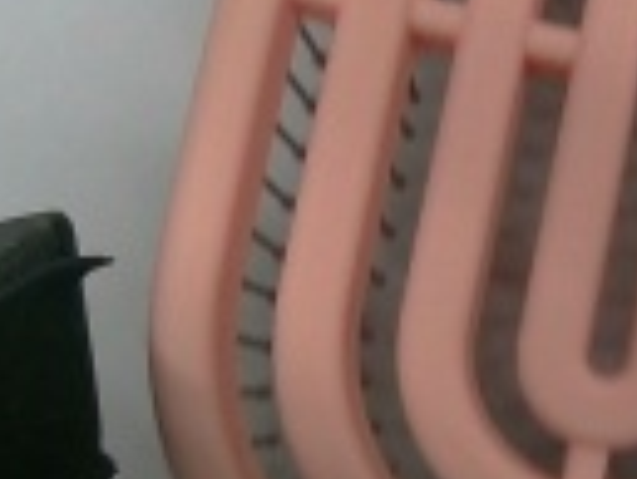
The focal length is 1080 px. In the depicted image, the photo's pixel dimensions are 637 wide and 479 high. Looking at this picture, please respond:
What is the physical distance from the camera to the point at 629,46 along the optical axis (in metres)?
0.084

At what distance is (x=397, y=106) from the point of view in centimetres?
8.3

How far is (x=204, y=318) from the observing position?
8.9 centimetres

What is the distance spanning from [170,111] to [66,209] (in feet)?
0.051

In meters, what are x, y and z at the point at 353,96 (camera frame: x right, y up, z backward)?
(0.003, 0.011, -0.085)

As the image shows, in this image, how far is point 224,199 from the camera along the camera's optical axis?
0.089 meters

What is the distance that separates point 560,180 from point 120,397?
0.207ft

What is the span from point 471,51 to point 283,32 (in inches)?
0.63

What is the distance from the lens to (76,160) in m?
0.125

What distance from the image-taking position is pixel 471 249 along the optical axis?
7.4 cm

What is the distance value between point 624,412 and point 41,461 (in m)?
0.044

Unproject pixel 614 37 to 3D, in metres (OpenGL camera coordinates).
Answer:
(0.024, 0.017, -0.085)

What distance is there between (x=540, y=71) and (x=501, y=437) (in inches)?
1.14

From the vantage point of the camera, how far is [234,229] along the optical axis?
8.9cm

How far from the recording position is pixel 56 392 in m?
0.087

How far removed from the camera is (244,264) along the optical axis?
0.089 metres

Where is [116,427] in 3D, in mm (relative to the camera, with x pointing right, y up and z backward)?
(-21, -20, -121)
